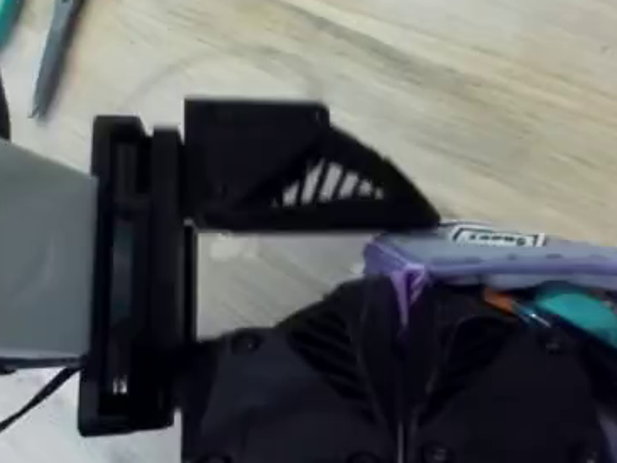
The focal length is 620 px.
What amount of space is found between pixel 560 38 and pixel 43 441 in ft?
1.23

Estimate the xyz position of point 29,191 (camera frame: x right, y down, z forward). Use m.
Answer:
(-0.074, -0.011, 0.179)

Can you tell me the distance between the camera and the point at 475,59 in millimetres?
333

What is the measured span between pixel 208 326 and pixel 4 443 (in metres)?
0.15

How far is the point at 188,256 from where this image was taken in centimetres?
21.9

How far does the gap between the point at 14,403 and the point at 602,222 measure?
360 millimetres

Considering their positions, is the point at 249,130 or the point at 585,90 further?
the point at 585,90

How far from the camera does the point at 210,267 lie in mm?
371

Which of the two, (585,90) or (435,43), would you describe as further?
(435,43)

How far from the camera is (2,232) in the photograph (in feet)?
0.56

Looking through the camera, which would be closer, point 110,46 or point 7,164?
point 7,164

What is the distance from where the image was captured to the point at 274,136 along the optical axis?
225mm

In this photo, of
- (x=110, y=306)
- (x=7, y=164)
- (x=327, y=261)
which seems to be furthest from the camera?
(x=327, y=261)

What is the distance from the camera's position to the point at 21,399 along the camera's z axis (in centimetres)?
40.4

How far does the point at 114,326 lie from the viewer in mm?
197

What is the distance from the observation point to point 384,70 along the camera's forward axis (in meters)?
0.35

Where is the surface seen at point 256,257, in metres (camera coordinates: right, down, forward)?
(-0.029, 0.015, 0.360)

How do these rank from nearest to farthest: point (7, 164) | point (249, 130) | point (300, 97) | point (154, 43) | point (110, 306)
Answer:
1. point (7, 164)
2. point (110, 306)
3. point (249, 130)
4. point (300, 97)
5. point (154, 43)

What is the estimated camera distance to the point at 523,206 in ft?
0.99

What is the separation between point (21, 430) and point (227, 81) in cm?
24.7

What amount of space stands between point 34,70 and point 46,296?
0.34 m

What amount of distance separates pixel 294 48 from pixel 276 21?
2.5 centimetres

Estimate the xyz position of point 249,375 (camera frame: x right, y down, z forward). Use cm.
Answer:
(-1.3, 3.3, 14.2)
